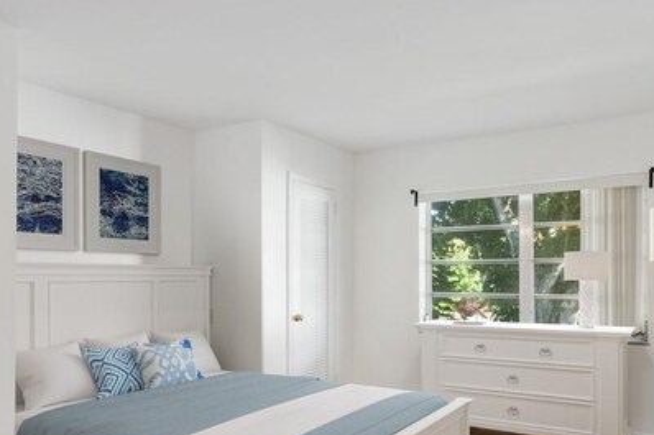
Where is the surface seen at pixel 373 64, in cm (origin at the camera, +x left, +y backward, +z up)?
(-27, -314, 86)

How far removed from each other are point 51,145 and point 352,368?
3107 millimetres

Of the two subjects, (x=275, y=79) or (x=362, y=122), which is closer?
(x=275, y=79)

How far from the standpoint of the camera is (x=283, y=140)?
14.8 ft

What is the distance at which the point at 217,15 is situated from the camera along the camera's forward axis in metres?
2.62

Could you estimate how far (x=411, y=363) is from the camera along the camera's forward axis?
4805 mm

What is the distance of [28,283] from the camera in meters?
3.36

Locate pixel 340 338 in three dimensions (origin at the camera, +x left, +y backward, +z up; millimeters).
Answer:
(-136, -4990, -1132)

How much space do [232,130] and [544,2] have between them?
2.71 m

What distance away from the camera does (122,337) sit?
3.72m

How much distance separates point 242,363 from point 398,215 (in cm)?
192

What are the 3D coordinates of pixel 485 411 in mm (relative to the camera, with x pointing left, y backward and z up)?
(-1173, -3840, -1434)

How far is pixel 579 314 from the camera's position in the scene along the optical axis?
3.99 metres

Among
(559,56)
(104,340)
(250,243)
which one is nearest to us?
(559,56)

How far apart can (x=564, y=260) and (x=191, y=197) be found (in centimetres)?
299

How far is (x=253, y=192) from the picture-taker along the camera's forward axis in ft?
14.0

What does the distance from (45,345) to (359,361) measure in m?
2.72

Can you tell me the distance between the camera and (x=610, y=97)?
3558mm

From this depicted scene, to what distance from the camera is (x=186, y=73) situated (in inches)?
132

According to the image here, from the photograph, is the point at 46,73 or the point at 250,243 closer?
the point at 46,73

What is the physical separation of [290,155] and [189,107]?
35.0 inches

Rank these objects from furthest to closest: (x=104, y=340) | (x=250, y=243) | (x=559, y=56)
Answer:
(x=250, y=243) → (x=104, y=340) → (x=559, y=56)

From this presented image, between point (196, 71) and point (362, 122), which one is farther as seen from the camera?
point (362, 122)
